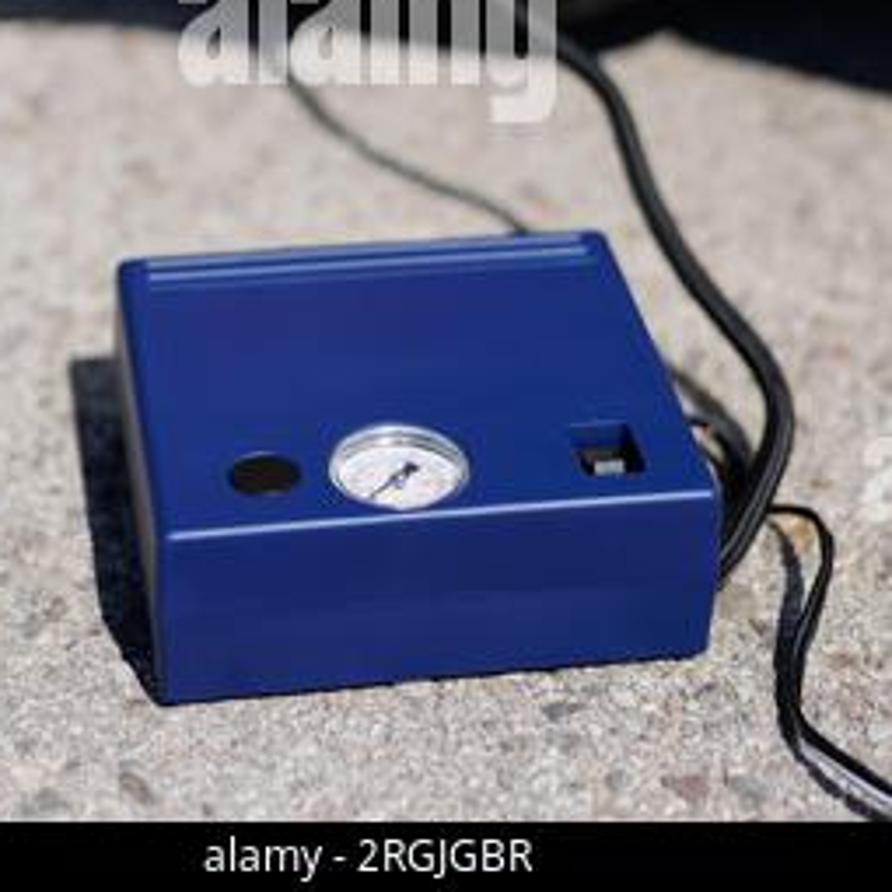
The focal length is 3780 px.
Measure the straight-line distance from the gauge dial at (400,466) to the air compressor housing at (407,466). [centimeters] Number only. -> 0.3
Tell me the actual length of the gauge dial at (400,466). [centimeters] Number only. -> 4.8
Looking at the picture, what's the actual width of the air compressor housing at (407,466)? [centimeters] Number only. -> 21.3
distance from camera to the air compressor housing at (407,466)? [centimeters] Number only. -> 136.3
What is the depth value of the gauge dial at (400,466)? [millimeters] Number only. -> 1362
